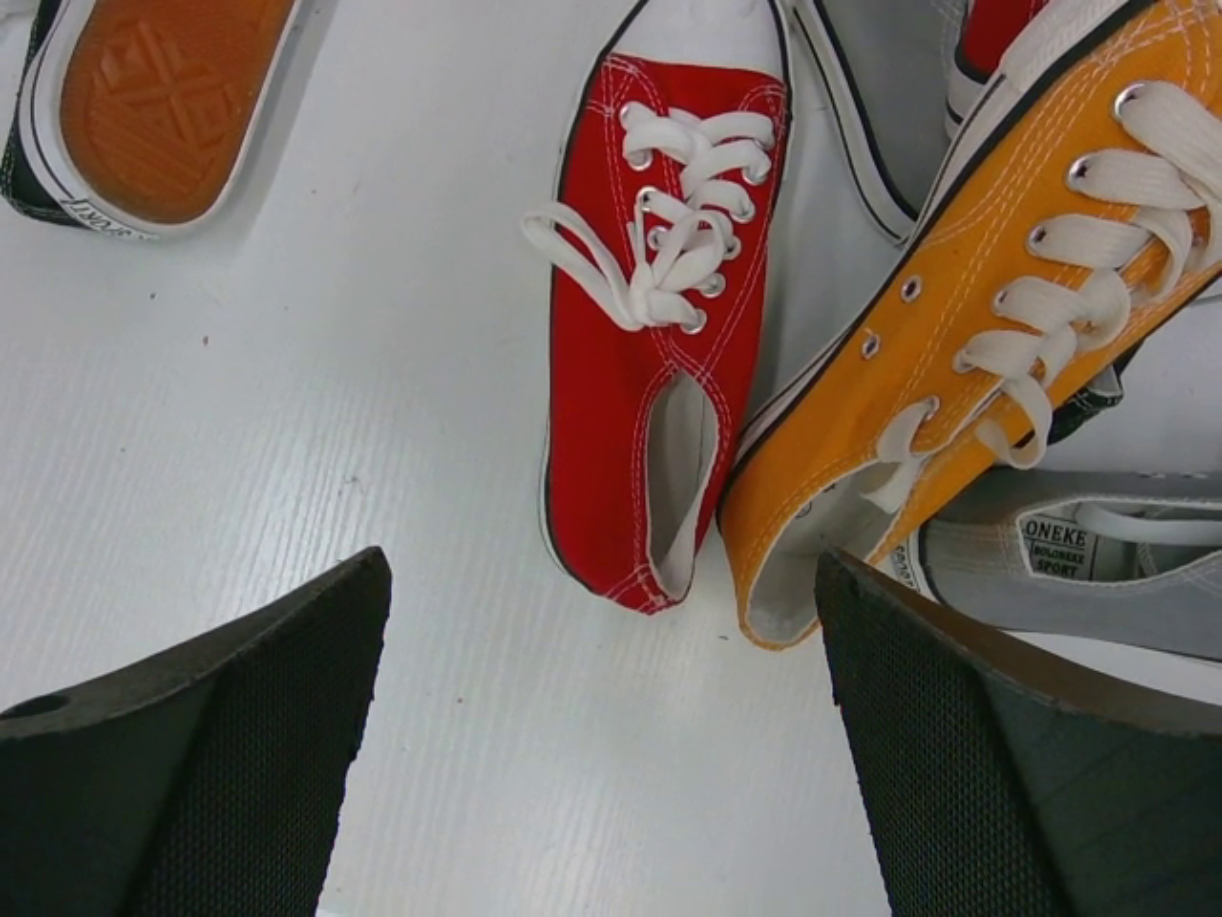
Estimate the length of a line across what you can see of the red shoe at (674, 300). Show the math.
Physical size: about 7.8 cm
Edge pixels: (553, 284), (761, 313)
Size in pixels = sqrt((761 - 553)^2 + (313 - 284)^2) = 210 px
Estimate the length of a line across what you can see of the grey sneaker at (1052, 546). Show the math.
Physical size: about 6.0 cm
Edge pixels: (1051, 634), (1054, 473)
Size in pixels = sqrt((1054 - 1051)^2 + (634 - 473)^2) = 161 px
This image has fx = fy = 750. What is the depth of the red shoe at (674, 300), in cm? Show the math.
Distance from the camera = focal length * physical size / size in pixels = 750 * 7.8 / 210 = 27.9 cm
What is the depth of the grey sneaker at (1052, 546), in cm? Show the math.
Distance from the camera = focal length * physical size / size in pixels = 750 * 6.0 / 161 = 28.0 cm
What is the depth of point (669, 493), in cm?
25.3
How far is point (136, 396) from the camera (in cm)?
29.8
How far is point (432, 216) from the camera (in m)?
0.310
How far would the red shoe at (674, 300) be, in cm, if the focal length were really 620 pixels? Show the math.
Distance from the camera = focal length * physical size / size in pixels = 620 * 7.8 / 210 = 23.0 cm
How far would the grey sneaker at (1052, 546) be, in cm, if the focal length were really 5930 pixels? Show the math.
Distance from the camera = focal length * physical size / size in pixels = 5930 * 6.0 / 161 = 221.0 cm
